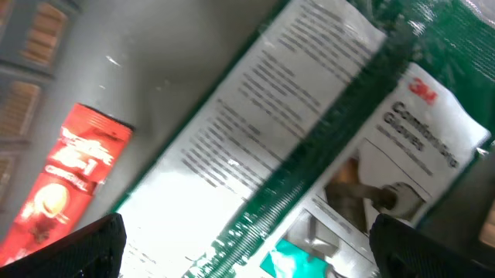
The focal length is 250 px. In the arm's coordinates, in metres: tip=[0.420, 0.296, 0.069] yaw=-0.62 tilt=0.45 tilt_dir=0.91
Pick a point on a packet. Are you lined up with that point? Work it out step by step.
Packet: at (95, 136)
Where the gripper would land: (245, 202)
Offset right in the image ≈ -0.083 m
Offset up in the image ≈ 0.034 m
Image right, in the arm's axes = (cos(yaw), sin(yaw)) = (cos(-0.62), sin(-0.62)) = (0.814, -0.581)
Image up, in the arm's axes = (-sin(yaw), cos(yaw)) = (0.581, 0.814)
Move = offset right × image right + offset up × image up = -0.083 × (0.814, -0.581) + 0.034 × (0.581, 0.814) = (-0.048, 0.076) m
Goal = tip + move = (0.420, 0.296) + (-0.048, 0.076) = (0.372, 0.372) m
Distance to move = √((-0.048)² + 0.076²) = 0.090 m
Lined up (within 0.02 m)? 0.090 ≥ 0.02, so no
